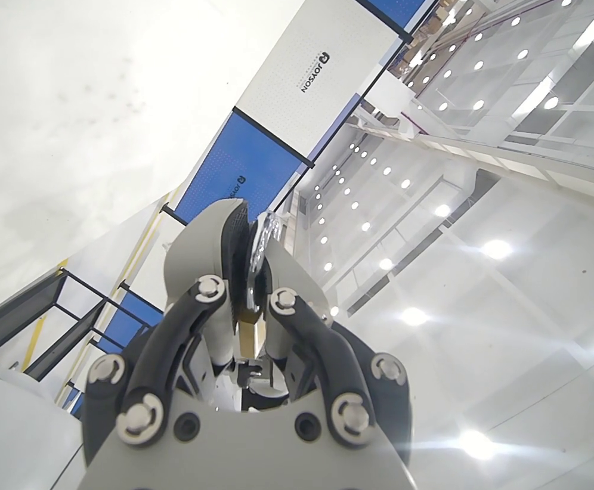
- Depth of the spot at (503, 328) from the viewer?
A. 4.0 m
B. 6.3 m
C. 2.5 m
- B
- Quick one: depth of the spot at (473, 415)?
A. 6.1 m
B. 3.1 m
C. 1.6 m
- A
- Ranking the spot at (244, 165) and the spot at (537, 314) by distance from the camera, which comes out farther?
A. the spot at (244, 165)
B. the spot at (537, 314)
- B
- Work out how far the spot at (244, 165) is from the spot at (281, 108).
A. 1.6 m
B. 1.1 m
C. 0.7 m
D. 2.3 m
- C
- Would you say the spot at (299, 78) sits under 4 m away from the camera?
A. Yes
B. No
- A
- What is the distance between the spot at (473, 415) and the spot at (503, 328), measured point to point?
A. 0.9 m
B. 1.8 m
- B
